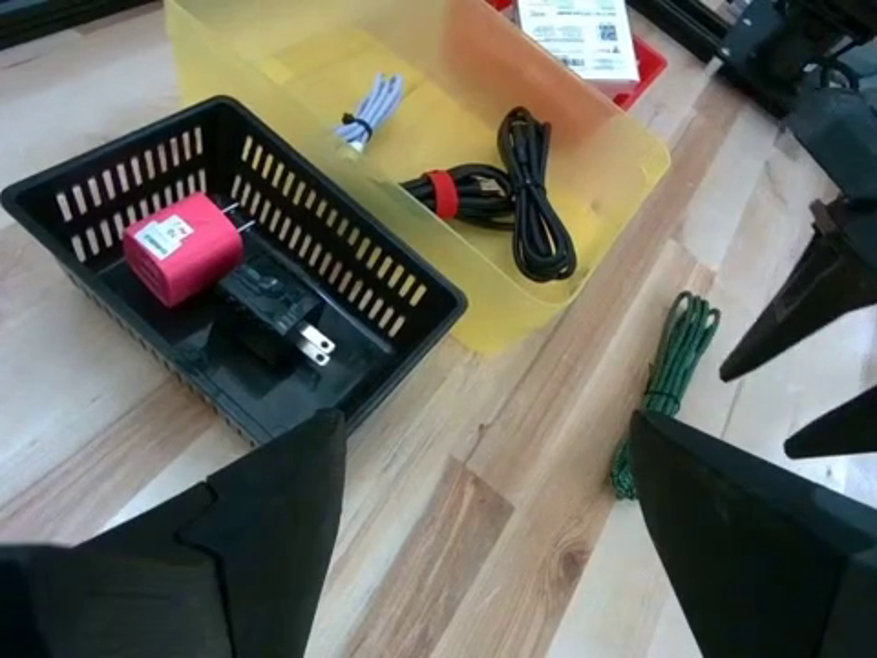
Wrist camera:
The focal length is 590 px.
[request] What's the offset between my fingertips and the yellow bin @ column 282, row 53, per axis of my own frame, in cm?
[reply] left: 11.4cm, then up: 9.7cm, then forward: 33.0cm
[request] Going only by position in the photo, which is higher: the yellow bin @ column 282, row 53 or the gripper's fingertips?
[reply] the yellow bin @ column 282, row 53
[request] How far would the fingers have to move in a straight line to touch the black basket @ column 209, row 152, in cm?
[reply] 24.0cm
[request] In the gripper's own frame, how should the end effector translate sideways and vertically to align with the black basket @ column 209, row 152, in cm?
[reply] left: 12.2cm, then up: 4.1cm
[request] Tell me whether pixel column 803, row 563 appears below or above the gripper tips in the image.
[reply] below
